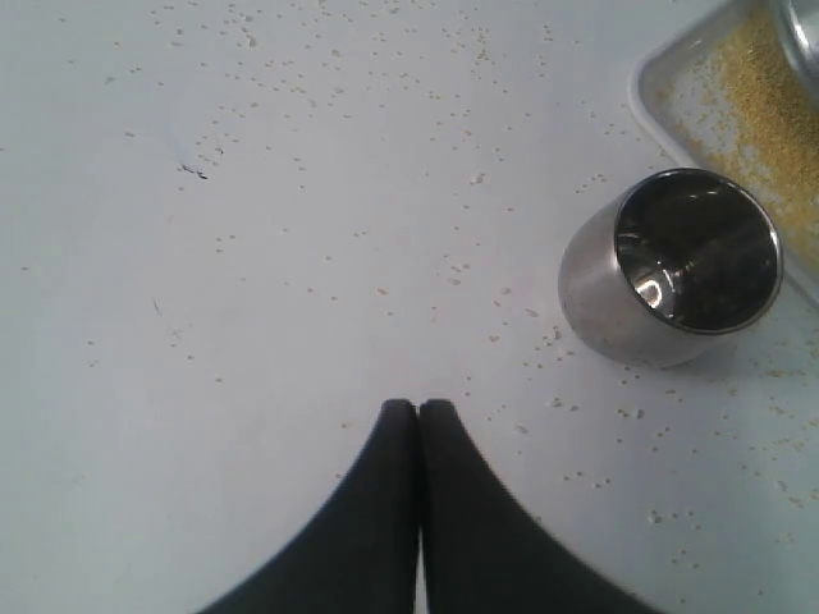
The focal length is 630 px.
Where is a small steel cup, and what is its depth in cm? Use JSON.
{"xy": [672, 269], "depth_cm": 30.7}
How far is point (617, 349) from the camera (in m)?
0.280
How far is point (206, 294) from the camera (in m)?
0.304
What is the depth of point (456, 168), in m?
0.338
